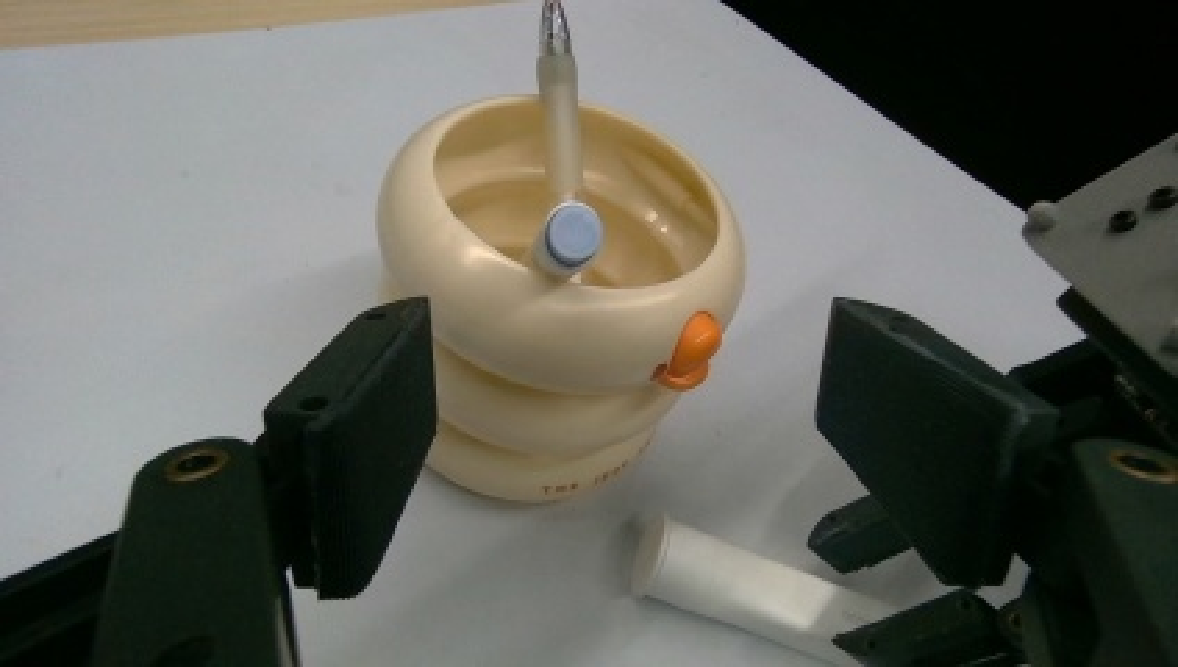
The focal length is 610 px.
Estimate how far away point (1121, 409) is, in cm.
15.4
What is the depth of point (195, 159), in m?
0.267
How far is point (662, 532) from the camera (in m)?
0.188
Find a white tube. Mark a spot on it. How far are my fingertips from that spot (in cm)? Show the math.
Where the fingertips would meet: at (643, 344), depth ≈ 11.2 cm
White tube: at (698, 573), depth ≈ 18.3 cm
Forward = object depth - fingertip depth = 18.3 - 11.2 = 7.1 cm
Right of the fingertips ≈ 2.3 cm
Down from the fingertips ≈ 7.1 cm
Distance = √(forward² + right² + down²) = √(7.1² + 2.3² + 7.1²) = 10.3 cm
